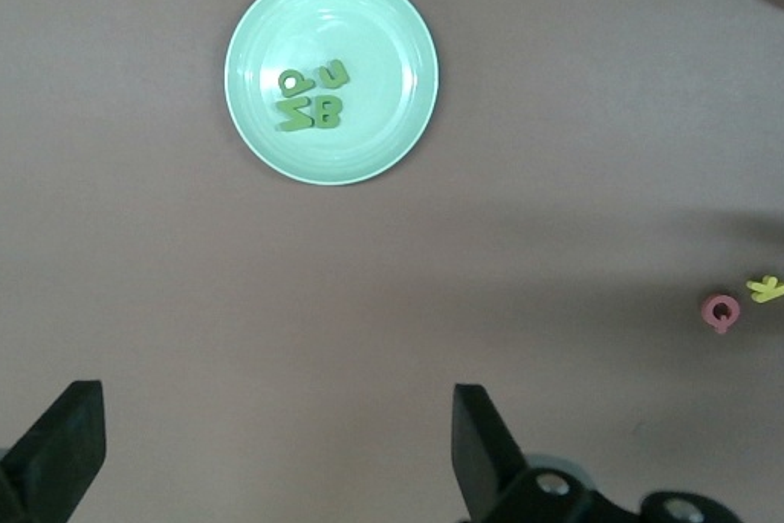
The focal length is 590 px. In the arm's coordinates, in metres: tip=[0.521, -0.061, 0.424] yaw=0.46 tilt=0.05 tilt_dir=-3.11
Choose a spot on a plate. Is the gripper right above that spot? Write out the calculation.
Plate: at (332, 71)
Where the gripper would land: (324, 225)
Gap right in the image ≈ 0.010 m
Gap up in the image ≈ 0.151 m
Image right, in the arm's axes = (cos(yaw), sin(yaw)) = (cos(0.46), sin(0.46)) = (0.896, 0.444)
Image up, in the arm's axes = (-sin(yaw), cos(yaw)) = (-0.444, 0.896)
Move = gap right × image right + gap up × image up = 0.010 × (0.896, 0.444) + 0.151 × (-0.444, 0.896) = (-0.058, 0.140) m
New position = tip + move = (0.521, -0.061) + (-0.058, 0.140) = (0.463, 0.079) m
Length of the move = √((-0.058)² + 0.140²) = 0.152 m
Lined up (within 0.02 m)? 0.152 ≥ 0.02, so no
